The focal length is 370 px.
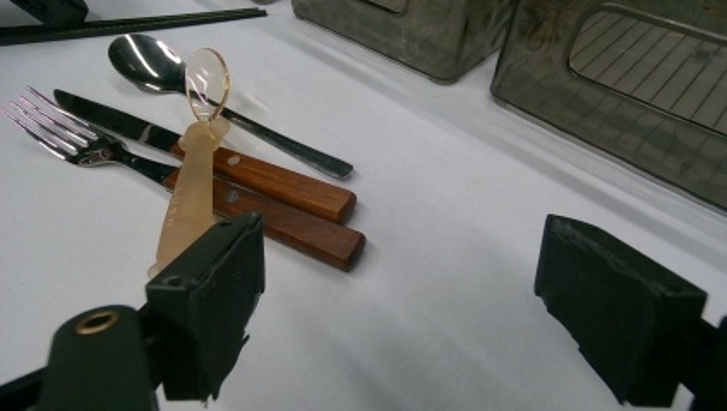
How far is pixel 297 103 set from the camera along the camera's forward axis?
0.709 ft

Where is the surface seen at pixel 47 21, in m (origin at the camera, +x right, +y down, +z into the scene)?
(-0.233, -0.136, 0.273)

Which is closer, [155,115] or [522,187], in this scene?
[522,187]

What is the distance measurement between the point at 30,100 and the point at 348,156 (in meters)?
0.204

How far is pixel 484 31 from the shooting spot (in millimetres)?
216

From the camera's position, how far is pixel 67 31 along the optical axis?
276 mm

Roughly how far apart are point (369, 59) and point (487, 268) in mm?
160

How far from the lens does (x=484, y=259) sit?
0.149 meters

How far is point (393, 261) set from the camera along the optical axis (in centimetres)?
15.0

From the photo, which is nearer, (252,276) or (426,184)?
(252,276)

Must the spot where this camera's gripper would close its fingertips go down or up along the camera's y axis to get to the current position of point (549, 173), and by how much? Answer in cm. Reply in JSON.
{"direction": "up", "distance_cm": 2.2}

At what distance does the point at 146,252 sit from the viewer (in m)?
0.155

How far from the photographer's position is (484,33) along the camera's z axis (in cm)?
21.8

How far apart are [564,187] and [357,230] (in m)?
0.098

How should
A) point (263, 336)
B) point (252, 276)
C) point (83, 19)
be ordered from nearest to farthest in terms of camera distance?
1. point (252, 276)
2. point (263, 336)
3. point (83, 19)

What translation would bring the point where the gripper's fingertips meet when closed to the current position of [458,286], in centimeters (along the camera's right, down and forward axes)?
(2.7, 2.4, 2.9)

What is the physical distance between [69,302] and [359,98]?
16.7 centimetres

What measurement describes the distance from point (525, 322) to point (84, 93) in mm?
276

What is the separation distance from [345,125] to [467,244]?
92mm

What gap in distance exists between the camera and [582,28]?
15.7cm

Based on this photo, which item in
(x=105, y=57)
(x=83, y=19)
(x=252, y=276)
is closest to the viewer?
(x=252, y=276)

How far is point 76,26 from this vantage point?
0.282 m

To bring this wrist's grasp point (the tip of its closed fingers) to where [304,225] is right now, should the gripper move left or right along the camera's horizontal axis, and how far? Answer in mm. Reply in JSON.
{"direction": "left", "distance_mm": 32}

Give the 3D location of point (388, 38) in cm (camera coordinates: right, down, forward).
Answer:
(1.5, -10.3, 22.9)

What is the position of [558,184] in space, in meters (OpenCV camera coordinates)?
(0.090, -0.010, 0.172)

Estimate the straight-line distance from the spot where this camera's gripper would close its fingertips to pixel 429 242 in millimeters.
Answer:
47

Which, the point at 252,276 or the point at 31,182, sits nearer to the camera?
the point at 252,276
